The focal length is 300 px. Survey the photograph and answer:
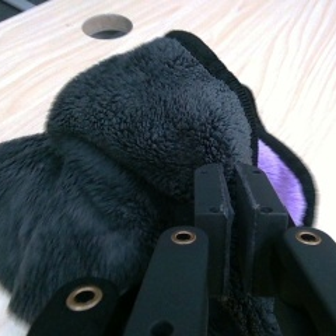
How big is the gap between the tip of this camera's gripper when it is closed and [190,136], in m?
0.029

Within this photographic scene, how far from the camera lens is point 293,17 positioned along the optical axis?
335mm

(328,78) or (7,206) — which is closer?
(7,206)

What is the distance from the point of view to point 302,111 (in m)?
0.242

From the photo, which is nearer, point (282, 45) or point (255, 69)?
point (255, 69)

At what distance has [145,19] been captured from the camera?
329 millimetres

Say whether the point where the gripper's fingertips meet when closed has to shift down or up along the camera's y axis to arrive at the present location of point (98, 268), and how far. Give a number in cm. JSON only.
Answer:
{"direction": "down", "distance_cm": 3.0}

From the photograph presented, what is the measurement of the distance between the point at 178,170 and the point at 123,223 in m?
0.031

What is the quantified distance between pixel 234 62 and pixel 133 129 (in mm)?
188

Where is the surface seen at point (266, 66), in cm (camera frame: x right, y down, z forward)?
(9.4, -9.6, 27.9)

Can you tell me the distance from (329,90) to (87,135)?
0.730ft

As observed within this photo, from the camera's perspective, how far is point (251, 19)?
0.331 m

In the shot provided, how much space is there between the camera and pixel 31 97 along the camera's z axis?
10.02 inches

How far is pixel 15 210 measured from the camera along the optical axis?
154 millimetres

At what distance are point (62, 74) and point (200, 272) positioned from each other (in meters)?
0.254

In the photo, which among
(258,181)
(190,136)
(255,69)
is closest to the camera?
(258,181)

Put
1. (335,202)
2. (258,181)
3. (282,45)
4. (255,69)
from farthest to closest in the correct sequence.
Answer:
1. (282,45)
2. (255,69)
3. (335,202)
4. (258,181)

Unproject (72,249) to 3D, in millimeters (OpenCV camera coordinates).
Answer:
(-38, 33, 126)

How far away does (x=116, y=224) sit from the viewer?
0.126 meters

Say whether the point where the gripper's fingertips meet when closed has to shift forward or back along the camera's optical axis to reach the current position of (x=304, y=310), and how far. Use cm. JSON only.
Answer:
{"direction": "back", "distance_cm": 5.3}

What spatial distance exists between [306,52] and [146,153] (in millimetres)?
248

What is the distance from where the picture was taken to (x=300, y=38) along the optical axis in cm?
30.9

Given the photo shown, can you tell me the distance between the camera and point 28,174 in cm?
16.6

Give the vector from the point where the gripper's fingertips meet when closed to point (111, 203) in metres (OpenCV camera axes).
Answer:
(-0.046, 0.008, 0.021)

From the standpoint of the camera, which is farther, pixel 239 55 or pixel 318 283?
pixel 239 55

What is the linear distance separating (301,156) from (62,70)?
0.213 m

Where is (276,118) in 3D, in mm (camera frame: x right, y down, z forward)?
(88, -40, 237)
